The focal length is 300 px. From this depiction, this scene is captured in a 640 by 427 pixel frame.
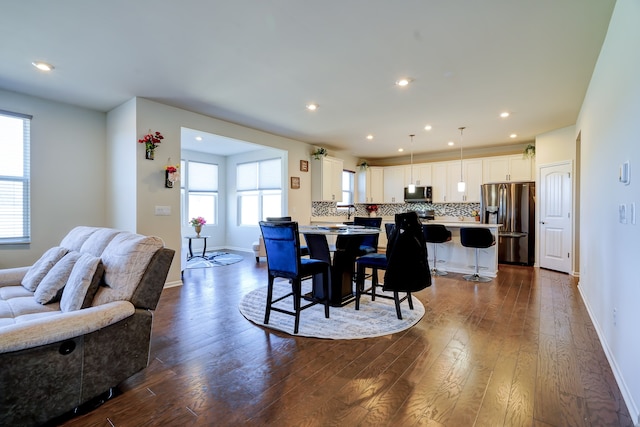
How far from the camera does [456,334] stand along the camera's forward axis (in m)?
2.64

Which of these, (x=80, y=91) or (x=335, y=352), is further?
(x=80, y=91)

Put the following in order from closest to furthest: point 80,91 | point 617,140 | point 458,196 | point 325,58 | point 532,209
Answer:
point 617,140 → point 325,58 → point 80,91 → point 532,209 → point 458,196

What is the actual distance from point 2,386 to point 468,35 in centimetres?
371

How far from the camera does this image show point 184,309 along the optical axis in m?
3.30

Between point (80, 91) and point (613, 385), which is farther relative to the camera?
point (80, 91)

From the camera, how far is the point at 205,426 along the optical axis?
1515 millimetres

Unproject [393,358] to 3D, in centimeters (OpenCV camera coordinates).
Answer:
(54, 107, 222)

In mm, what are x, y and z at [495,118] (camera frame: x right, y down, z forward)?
(2825, -1529, 4828)

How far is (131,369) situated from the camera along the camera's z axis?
1805mm

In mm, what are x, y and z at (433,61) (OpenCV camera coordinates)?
(1128, -1510, 2980)

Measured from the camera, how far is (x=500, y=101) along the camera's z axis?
407cm

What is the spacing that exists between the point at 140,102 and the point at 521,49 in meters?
4.44

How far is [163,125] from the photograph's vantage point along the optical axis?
14.0 ft

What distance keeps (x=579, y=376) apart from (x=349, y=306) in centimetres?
193

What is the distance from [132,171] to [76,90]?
1142 mm

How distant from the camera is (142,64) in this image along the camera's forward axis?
3.07 metres

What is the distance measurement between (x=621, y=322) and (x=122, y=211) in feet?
17.6

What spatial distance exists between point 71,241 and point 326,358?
2572 millimetres

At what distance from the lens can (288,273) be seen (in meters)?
2.71

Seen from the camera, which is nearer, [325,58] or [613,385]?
[613,385]

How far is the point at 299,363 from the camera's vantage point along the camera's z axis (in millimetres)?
2146

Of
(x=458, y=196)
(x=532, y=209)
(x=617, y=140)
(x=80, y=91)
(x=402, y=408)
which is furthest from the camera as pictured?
(x=458, y=196)
